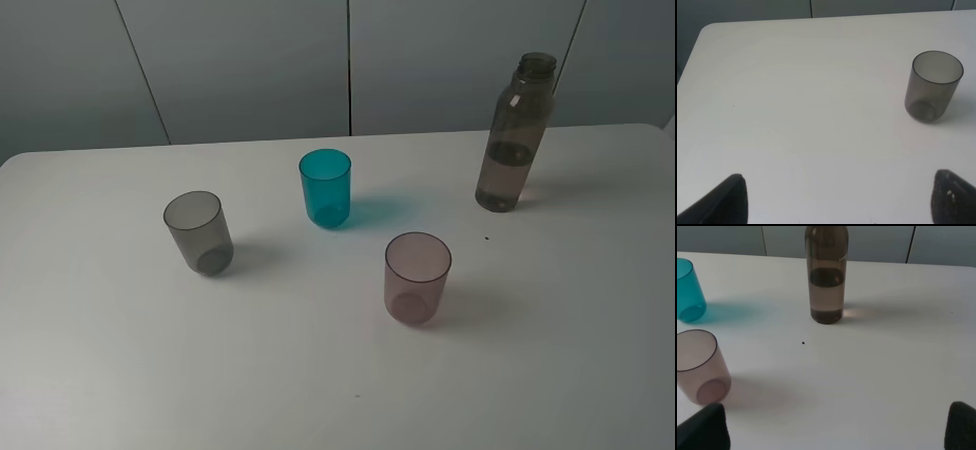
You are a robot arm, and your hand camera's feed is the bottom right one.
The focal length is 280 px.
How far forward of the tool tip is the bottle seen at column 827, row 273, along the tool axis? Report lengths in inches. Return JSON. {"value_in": 13.5}
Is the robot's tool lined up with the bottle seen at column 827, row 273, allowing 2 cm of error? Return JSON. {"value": true}
